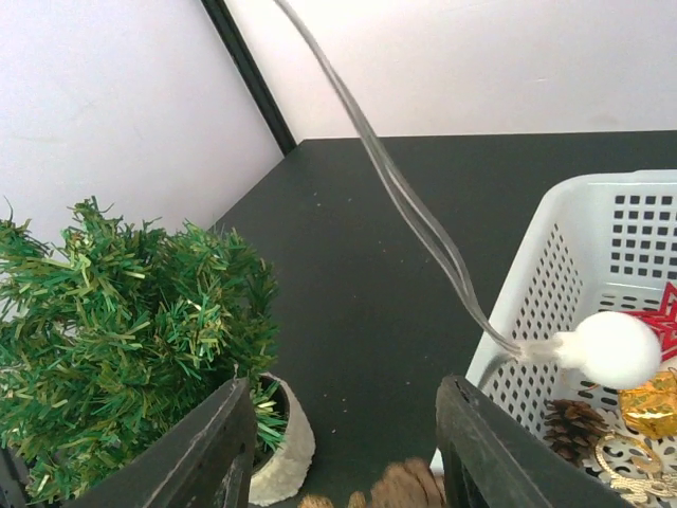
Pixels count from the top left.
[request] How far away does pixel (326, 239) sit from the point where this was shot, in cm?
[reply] around 63 cm
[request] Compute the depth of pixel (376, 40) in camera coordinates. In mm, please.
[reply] around 652 mm
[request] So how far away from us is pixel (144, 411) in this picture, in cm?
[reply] around 22 cm
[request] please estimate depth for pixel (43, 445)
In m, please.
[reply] around 0.23 m
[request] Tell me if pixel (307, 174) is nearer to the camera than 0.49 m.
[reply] no
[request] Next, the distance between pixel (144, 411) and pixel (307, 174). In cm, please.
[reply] around 64 cm
